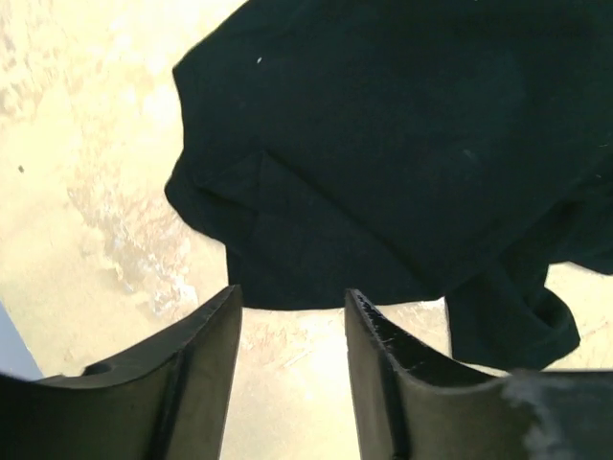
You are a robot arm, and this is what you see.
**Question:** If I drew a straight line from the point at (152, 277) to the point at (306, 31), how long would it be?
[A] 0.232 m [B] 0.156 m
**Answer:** [A]

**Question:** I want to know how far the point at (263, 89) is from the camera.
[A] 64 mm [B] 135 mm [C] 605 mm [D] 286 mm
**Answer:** [D]

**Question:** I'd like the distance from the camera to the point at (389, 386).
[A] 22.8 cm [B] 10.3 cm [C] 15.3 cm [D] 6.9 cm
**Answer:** [D]

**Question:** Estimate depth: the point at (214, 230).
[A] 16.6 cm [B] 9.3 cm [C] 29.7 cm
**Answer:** [C]

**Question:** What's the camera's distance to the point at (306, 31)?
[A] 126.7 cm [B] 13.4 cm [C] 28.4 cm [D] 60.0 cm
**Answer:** [C]

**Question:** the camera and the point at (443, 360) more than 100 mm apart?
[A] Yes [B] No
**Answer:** [B]

